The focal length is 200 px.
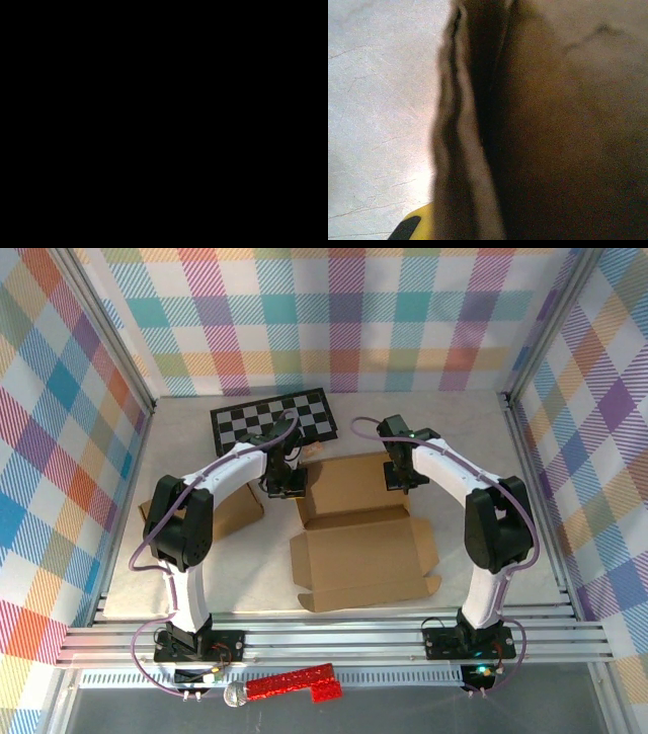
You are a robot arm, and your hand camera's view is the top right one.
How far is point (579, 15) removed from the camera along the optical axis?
0.137m

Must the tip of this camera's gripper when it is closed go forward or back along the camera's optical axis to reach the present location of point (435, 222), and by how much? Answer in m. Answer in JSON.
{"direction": "back", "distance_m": 0.031}

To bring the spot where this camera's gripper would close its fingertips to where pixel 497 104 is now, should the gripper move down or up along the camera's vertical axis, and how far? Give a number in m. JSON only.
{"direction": "up", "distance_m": 0.046}

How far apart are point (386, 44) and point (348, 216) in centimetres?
12.0

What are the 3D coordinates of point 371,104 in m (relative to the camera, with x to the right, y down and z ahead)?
(-0.069, -0.010, 0.118)

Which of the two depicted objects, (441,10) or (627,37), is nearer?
(441,10)

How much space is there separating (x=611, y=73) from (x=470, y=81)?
108 mm

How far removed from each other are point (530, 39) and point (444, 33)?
0.060 metres

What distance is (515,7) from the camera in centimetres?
13.0

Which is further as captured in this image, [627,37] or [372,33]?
[627,37]

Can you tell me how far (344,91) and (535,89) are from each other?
0.404 feet

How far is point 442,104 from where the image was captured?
0.427 feet

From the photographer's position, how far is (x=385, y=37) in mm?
110

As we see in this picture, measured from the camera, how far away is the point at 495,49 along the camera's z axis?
131mm

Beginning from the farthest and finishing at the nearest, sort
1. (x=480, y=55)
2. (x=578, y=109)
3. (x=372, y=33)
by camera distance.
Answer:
(x=578, y=109) > (x=480, y=55) > (x=372, y=33)

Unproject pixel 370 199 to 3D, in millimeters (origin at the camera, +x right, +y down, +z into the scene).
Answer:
(-80, 55, 137)

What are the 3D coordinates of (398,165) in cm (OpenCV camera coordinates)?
(-6.0, 3.1, 13.5)

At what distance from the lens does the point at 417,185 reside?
0.471 feet

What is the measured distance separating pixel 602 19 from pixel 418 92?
0.139 metres

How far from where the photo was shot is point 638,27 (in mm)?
139

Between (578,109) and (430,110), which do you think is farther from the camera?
(578,109)

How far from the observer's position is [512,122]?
142 millimetres

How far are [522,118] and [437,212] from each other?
0.308ft

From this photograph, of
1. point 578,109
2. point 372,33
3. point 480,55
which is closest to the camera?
point 372,33

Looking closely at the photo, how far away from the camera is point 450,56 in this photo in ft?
0.410

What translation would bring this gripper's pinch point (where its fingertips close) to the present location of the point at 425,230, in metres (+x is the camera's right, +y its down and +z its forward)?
(-0.018, -0.003, -0.037)

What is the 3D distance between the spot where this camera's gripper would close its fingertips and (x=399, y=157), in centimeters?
7.3
